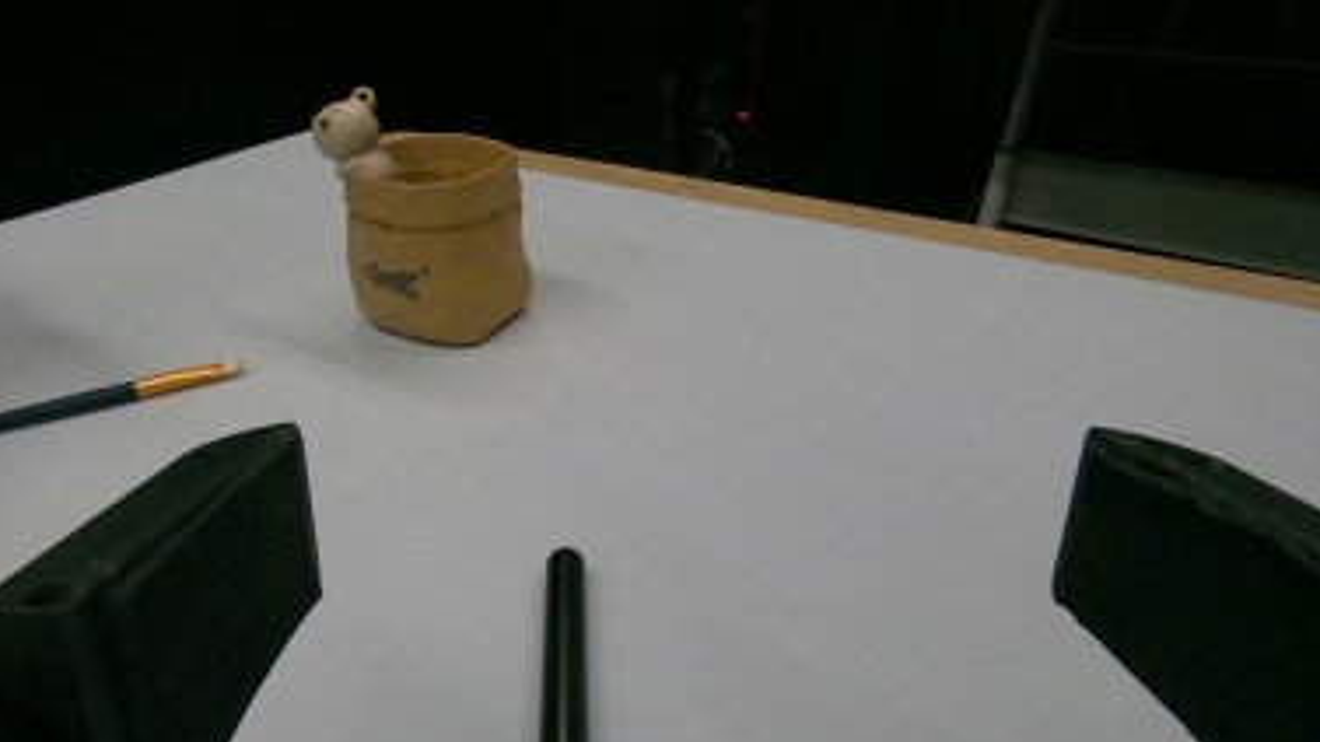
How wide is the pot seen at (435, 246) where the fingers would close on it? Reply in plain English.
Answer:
The pot seen at (435, 246) is roughly 8 centimeters across.
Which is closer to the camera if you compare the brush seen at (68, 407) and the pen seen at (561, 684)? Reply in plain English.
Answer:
Of the brush seen at (68, 407) and the pen seen at (561, 684), the lower depth value goes to the pen.
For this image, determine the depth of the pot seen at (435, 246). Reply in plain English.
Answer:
The pot seen at (435, 246) is at a depth of 32 centimeters.
